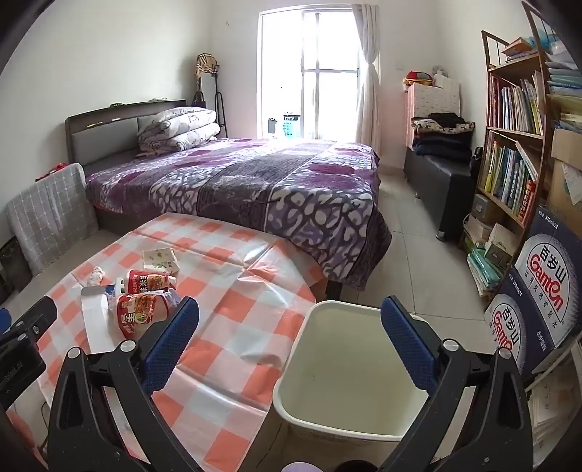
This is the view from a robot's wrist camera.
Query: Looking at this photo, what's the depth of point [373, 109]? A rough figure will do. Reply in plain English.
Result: Point [373, 109] sits about 1966 mm away.
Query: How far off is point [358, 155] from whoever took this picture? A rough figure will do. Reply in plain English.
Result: Roughly 1151 mm from the viewpoint.
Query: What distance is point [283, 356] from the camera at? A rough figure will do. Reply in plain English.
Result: Its depth is about 276 mm.
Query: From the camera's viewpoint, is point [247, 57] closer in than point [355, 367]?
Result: No
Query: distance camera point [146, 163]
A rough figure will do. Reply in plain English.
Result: Approximately 1254 mm.
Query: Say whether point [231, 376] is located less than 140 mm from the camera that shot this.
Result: No
